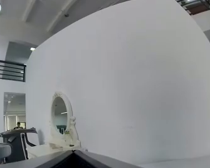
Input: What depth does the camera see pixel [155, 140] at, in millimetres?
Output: 584 millimetres
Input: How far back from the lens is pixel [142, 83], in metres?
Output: 0.73 metres
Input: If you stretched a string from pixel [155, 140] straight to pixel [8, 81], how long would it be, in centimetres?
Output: 387 centimetres
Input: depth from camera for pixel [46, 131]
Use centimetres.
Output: 131 centimetres
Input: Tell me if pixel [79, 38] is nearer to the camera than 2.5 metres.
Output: yes
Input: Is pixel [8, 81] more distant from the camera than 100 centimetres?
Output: yes
